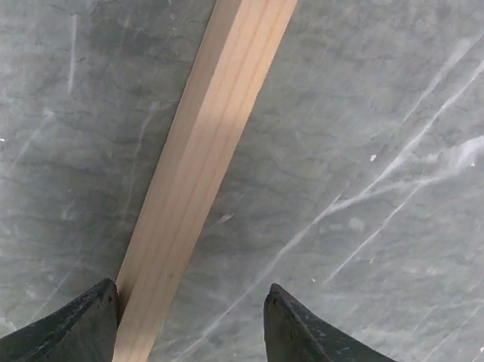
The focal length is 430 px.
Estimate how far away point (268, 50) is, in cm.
12.0
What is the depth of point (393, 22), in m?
0.141
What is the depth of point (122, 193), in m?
0.144
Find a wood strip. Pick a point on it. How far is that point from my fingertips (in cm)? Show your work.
Where the fingertips would meet: pixel (192, 290), depth ≈ 14.9 cm
Wood strip: pixel (246, 24), depth ≈ 11.7 cm
Forward = object depth − fingertip depth = 11.7 − 14.9 = -3.2 cm
Right of the fingertips ≈ 1.6 cm
Down from the fingertips ≈ -7.7 cm
Straight-line distance = √(forward² + right² + down²) = √((-3.2)² + 1.6² + (-7.7)²) = 8.5 cm
